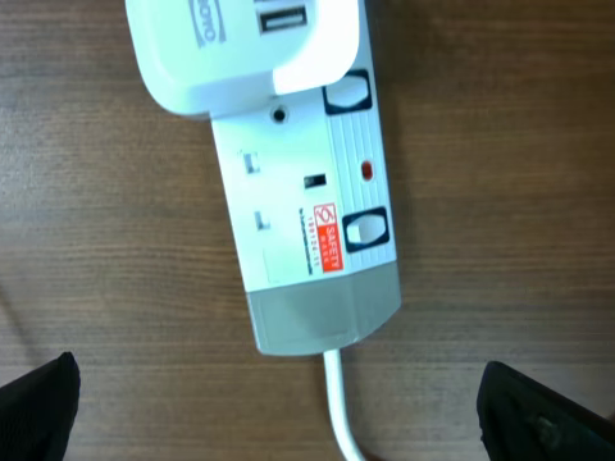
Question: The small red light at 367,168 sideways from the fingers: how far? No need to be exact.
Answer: right 3cm

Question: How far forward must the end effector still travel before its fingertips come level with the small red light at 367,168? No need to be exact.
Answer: 9cm

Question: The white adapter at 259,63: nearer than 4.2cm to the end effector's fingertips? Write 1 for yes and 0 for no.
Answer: 0

